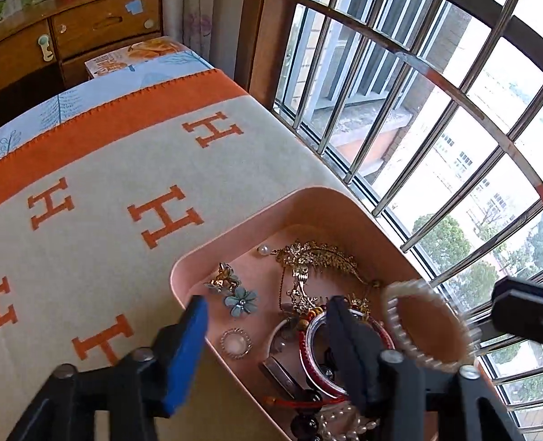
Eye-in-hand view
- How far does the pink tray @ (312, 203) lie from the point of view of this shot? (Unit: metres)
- 0.194 m
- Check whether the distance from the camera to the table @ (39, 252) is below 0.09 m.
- no
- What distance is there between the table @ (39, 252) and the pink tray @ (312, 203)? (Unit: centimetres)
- 22.0 cm
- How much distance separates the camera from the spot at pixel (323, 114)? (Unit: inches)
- 42.6 in
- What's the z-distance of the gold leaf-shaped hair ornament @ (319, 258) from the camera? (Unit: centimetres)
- 20.0 cm
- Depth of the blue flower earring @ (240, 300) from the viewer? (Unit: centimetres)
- 16.5 cm
